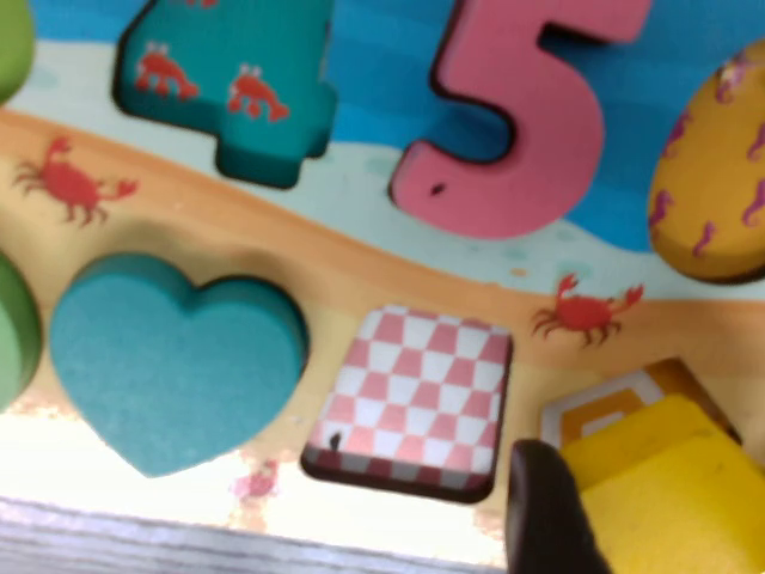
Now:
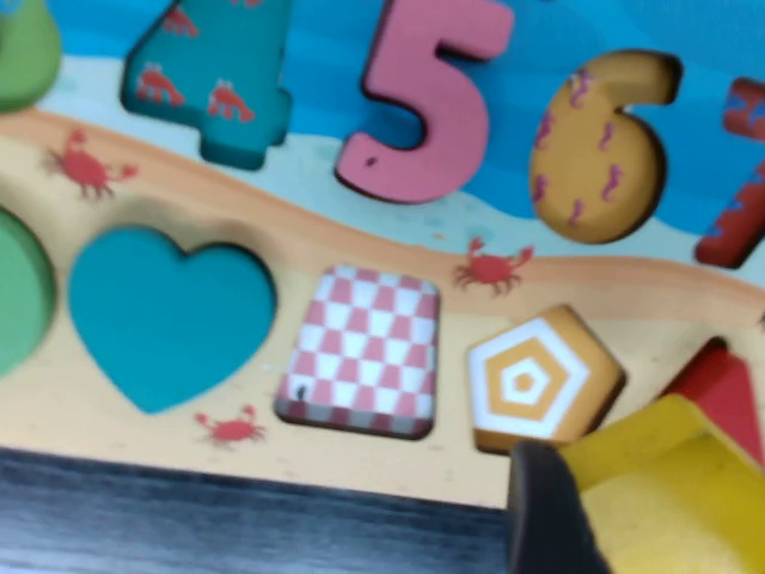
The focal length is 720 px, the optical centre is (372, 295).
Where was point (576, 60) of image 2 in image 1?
[734, 41]
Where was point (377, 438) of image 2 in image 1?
[421, 495]
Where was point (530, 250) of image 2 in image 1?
[638, 291]
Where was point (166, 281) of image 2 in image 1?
[172, 330]
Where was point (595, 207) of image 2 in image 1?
[731, 233]
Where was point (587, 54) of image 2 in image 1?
[750, 38]
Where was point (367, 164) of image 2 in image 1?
[433, 192]
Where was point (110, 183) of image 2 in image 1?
[102, 202]
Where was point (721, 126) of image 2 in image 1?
out of view
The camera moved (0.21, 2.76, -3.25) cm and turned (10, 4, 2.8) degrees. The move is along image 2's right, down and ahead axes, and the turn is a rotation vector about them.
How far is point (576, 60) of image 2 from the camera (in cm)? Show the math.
Match in image 1: (734, 41)
Lens distortion: small
Without the rotation = (734, 41) rotated by (-10, -4, -2.8) degrees = (650, 166)
Parallax in y = 166 - 60 = 106 px
Pixels from centre = 166 - 295 = -129 px
Depth = (focal length * move down - pixels from centre * move ahead) / parallax = (720 * 2.76 - (-129) * (-3.25)) / 106 = (1987.2 - 419.25) / 106 = 1567.95 / 106 = 14.8 cm
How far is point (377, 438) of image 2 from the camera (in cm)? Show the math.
Match in image 1: (421, 495)
Lens distortion: small
Without the rotation = (421, 495) rotated by (-10, -4, -2.8) degrees = (386, 636)
Parallax in y = 636 - 438 = 198 px
Pixels from centre = 636 - 295 = 341 px
Depth = (focal length * move down - pixels from centre * move ahead) / parallax = (720 * 2.76 - 341 * (-3.25)) / 198 = (1987.2 - (-1108.25)) / 198 = 3095.45 / 198 = 15.6 cm
